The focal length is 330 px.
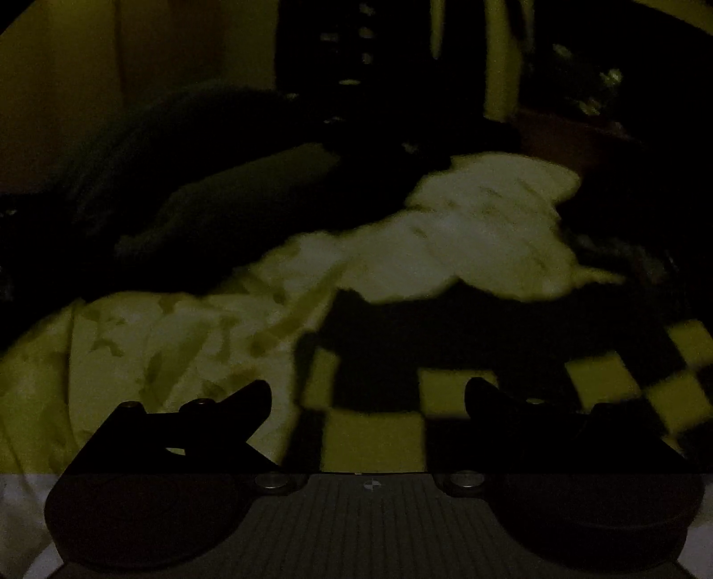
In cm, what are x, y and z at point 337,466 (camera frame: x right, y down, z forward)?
(-1.3, 8.8, 16.1)

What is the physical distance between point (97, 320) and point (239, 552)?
1.027ft

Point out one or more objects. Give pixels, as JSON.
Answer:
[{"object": "checkered cover", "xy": [374, 437]}]

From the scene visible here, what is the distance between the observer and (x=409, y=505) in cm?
5.4

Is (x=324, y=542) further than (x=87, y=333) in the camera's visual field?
No

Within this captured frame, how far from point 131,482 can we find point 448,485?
6.8 centimetres

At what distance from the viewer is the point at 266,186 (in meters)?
0.339

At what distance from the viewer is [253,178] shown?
13.13 inches

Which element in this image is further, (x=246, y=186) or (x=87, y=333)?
(x=246, y=186)

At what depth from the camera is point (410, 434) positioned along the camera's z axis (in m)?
0.177

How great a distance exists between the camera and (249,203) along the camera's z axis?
333 millimetres

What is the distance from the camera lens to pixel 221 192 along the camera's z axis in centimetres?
31.8

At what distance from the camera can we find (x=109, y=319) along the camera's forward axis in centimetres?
24.9

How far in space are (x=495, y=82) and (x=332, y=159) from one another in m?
1.209

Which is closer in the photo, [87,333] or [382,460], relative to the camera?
[382,460]

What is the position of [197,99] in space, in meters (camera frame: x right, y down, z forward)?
(-0.207, -0.252, 0.324)

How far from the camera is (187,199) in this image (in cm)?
30.5

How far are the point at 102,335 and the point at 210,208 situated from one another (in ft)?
0.556
